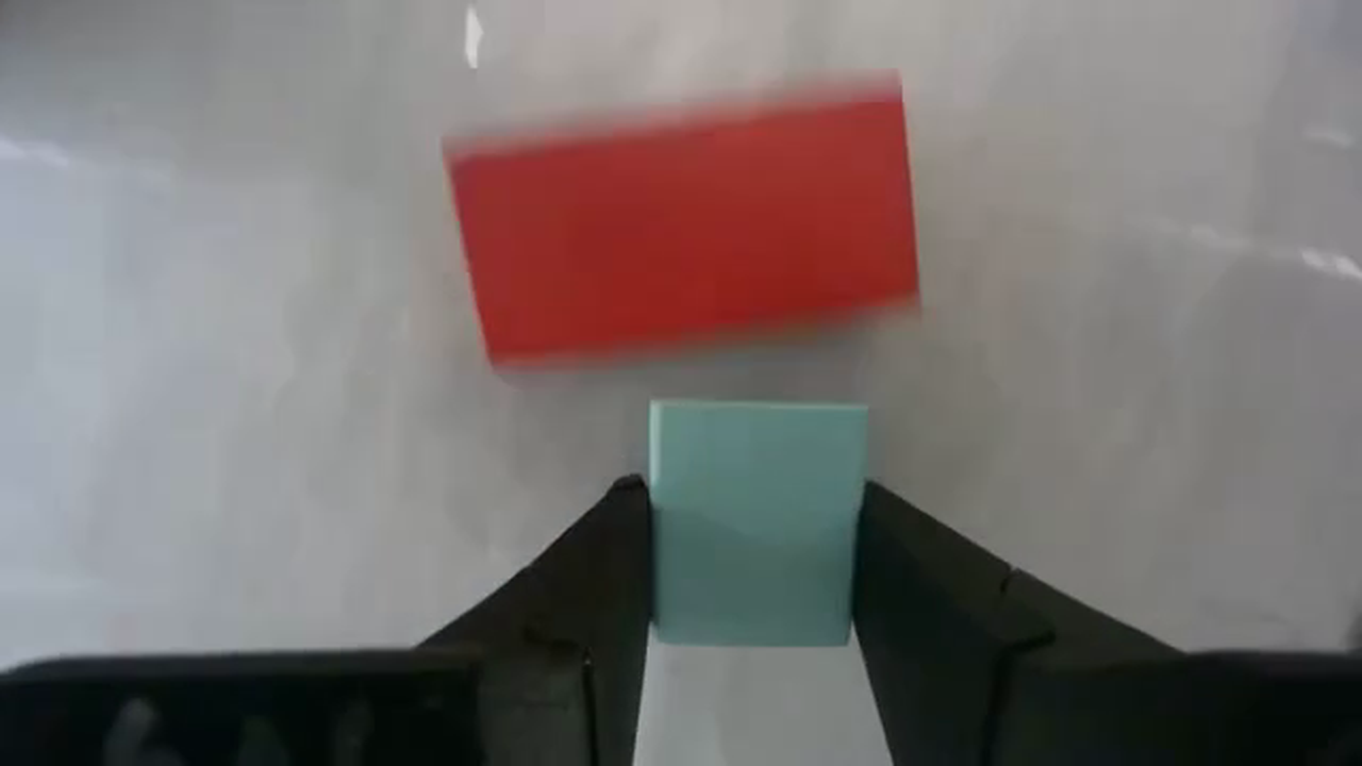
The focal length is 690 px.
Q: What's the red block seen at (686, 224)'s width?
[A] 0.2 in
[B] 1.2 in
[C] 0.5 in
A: B
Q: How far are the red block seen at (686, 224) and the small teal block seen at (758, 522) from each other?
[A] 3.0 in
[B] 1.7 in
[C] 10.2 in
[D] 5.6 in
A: B
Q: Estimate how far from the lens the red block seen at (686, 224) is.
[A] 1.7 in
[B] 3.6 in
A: B
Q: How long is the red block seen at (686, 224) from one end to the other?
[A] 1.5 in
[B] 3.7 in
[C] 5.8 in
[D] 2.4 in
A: D
